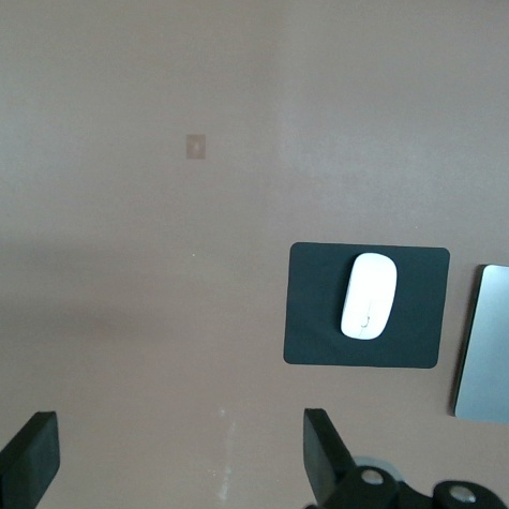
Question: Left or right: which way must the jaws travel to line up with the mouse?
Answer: right

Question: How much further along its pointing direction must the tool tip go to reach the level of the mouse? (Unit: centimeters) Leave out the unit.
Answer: 36.2

